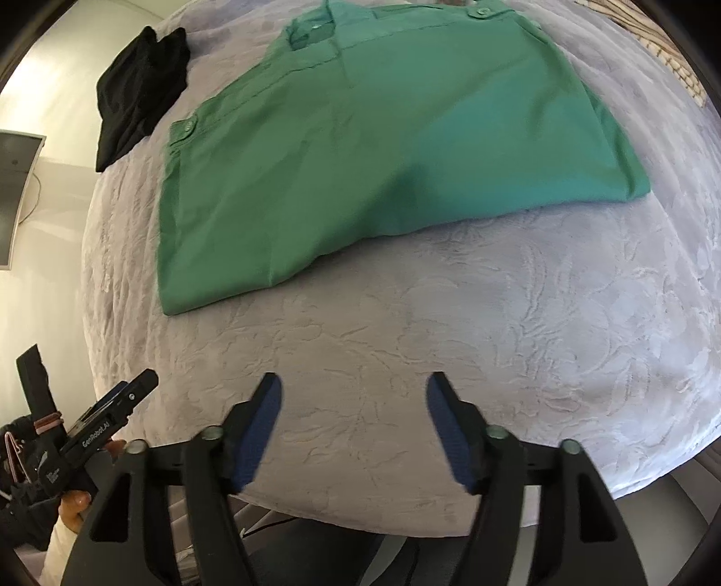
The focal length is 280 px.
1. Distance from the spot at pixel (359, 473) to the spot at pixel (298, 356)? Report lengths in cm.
11.0 centimeters
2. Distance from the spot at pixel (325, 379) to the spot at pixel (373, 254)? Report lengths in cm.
10.4 centimeters
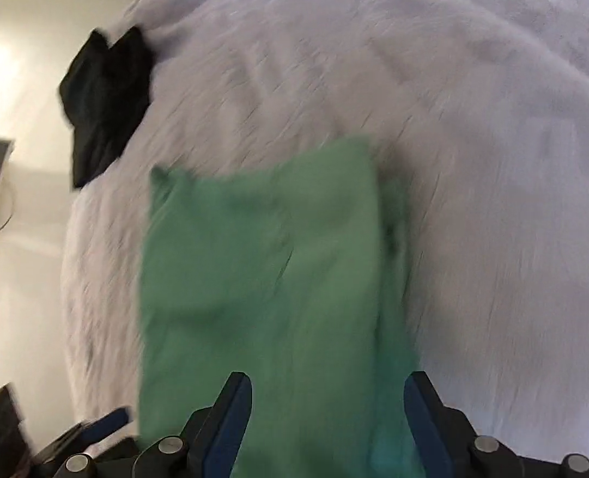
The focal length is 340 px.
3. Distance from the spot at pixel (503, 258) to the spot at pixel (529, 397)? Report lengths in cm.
6.9 centimeters
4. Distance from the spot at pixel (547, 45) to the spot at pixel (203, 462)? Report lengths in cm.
26.5 centimeters
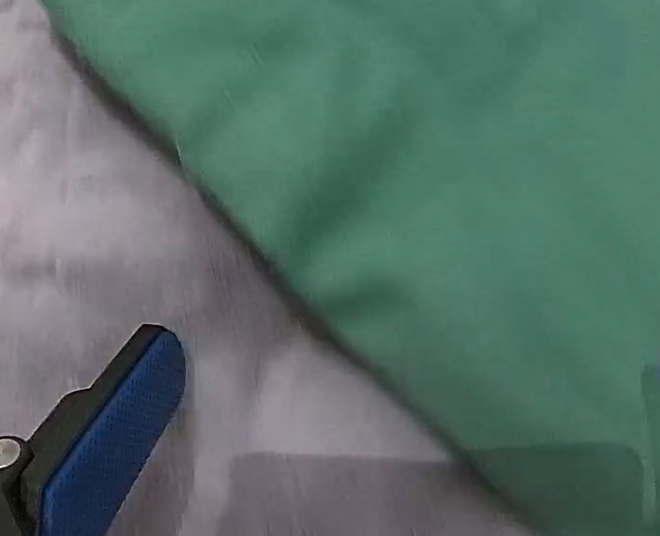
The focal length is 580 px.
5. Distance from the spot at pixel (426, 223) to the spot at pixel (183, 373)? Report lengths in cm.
5.4 centimeters
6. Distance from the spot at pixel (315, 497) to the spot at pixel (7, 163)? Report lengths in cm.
8.8 centimeters
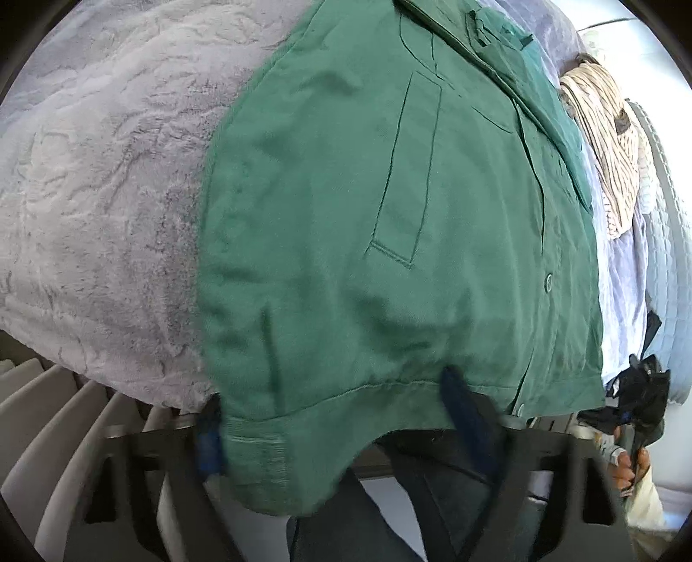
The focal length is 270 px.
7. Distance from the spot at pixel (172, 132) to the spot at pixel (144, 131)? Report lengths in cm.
1.6 centimeters
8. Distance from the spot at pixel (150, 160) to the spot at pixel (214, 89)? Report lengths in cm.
4.9 centimeters
